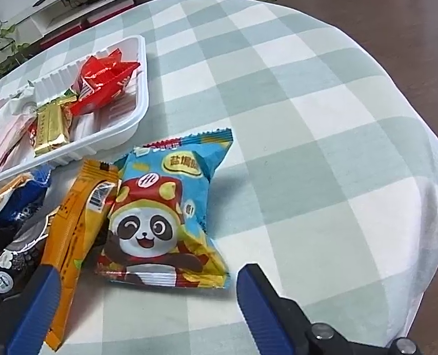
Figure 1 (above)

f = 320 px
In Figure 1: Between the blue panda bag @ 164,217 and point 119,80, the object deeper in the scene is point 119,80.
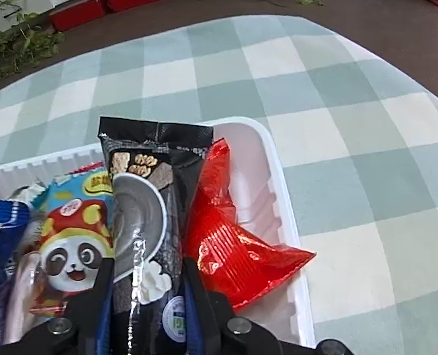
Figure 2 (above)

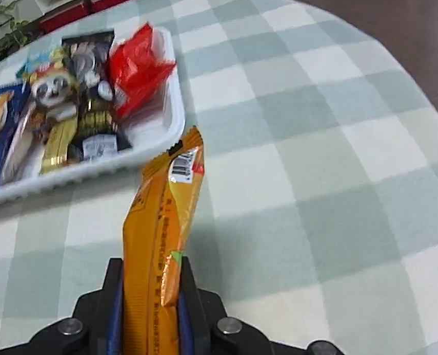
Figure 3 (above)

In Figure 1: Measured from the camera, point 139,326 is 15.8 cm away.
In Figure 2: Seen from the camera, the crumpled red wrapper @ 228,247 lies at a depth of 13.4 cm.
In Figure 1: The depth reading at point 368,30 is 126.6 cm.
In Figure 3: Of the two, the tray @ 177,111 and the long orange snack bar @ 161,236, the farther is the tray.
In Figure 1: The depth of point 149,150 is 17.8 cm.
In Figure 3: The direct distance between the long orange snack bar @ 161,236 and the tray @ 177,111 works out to 14.8 cm.
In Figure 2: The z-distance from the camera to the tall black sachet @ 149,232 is 9.5 cm.
